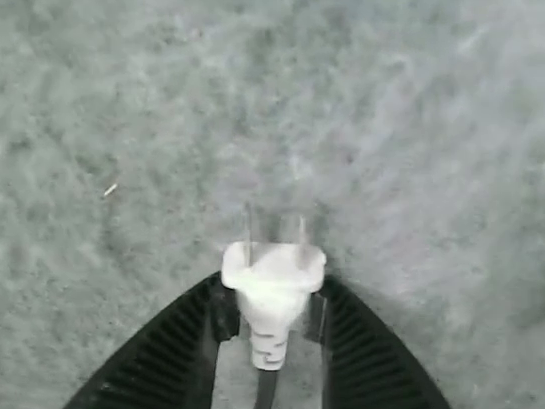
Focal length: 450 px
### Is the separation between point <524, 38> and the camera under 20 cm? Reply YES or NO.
YES

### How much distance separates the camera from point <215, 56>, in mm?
roughly 101 mm

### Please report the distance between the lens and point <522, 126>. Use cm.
roughly 9.5 cm

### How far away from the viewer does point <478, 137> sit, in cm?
roughly 9.7 cm

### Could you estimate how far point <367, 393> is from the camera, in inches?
roughly 3.2 in

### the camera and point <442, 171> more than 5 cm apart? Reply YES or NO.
YES

